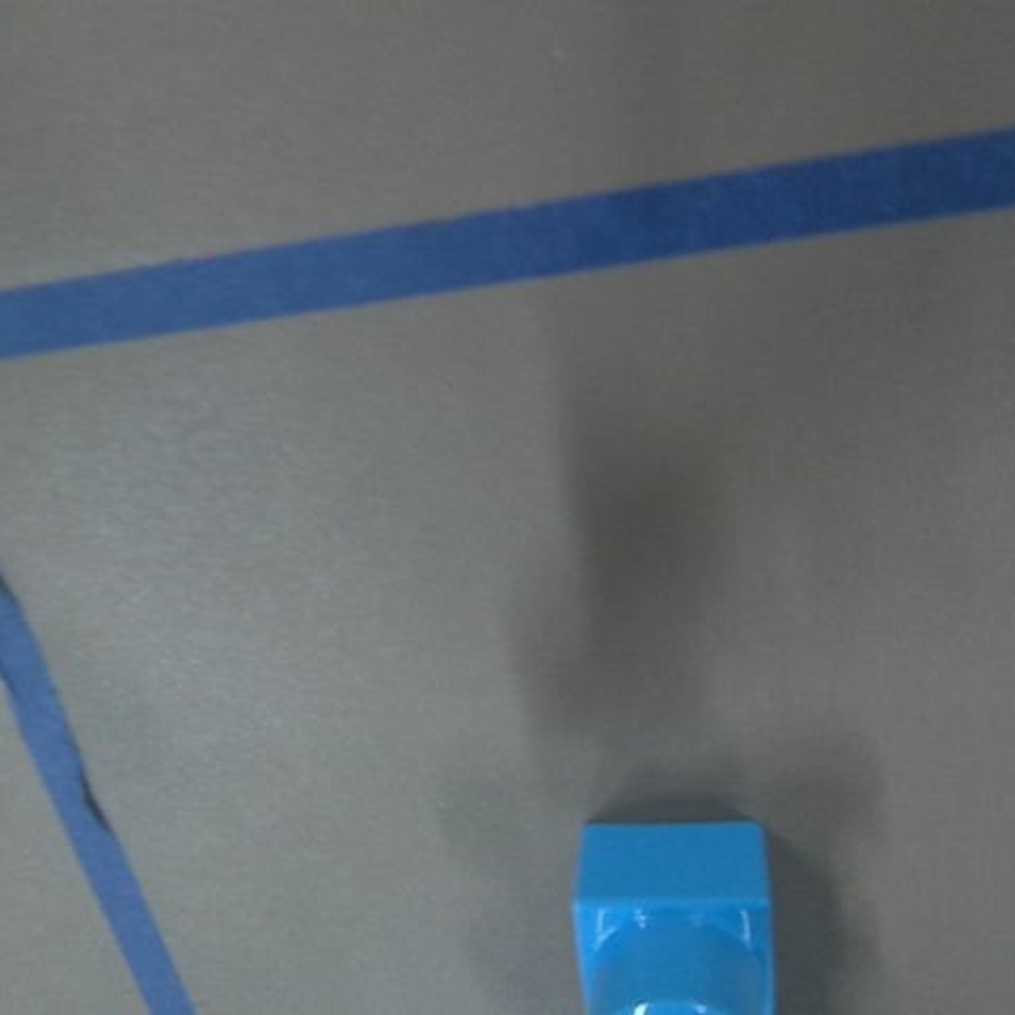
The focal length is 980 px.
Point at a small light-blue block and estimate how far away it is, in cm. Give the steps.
Pixel: (673, 897)
Edges: (574, 922), (770, 917)
Apparent span = √((770 − 574)² + (922 − 917)²) = 196 px
Real span ≈ 3.3 cm
Depth = focal length × real span ÷ apparent span = 980 × 3.3 ÷ 196 = 16.5 cm
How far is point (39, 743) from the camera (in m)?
0.192
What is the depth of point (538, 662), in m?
0.174
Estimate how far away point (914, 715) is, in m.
0.171
